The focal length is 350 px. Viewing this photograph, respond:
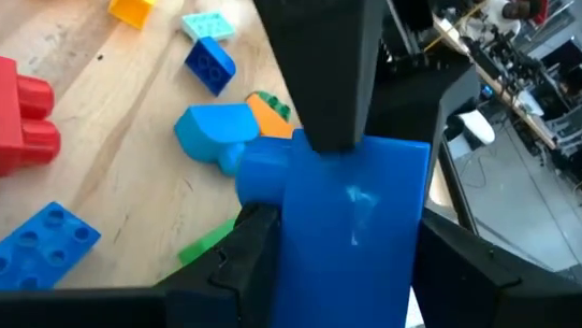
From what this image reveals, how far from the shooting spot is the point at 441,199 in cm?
55.9

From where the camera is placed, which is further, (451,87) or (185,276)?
(451,87)

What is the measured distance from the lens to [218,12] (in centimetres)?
40.7

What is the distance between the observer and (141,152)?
0.27 metres

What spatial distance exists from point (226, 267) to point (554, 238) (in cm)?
473.1

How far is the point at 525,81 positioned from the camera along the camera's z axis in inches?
103.26

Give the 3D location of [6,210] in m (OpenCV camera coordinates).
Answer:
(-0.155, 0.025, 0.195)

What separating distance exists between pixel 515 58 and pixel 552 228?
2299 millimetres

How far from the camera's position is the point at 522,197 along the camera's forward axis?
3.73 meters

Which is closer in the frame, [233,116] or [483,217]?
[233,116]

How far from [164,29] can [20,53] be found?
0.444 ft

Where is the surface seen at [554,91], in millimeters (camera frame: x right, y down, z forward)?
(3433, -937, 4324)

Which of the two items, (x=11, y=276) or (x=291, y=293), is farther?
(x=11, y=276)

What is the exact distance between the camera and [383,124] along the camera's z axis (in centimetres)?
14.6

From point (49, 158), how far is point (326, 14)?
202mm

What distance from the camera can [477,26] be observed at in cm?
255.1

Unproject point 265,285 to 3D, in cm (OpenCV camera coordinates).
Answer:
(-0.6, 2.8, 8.1)

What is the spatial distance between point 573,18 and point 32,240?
569.7cm

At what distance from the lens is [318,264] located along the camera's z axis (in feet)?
0.30

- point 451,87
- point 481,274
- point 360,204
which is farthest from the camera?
point 451,87

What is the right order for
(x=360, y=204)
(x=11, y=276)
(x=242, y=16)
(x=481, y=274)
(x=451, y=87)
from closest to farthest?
(x=481, y=274), (x=360, y=204), (x=451, y=87), (x=11, y=276), (x=242, y=16)

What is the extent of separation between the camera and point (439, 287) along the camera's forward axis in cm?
7.8
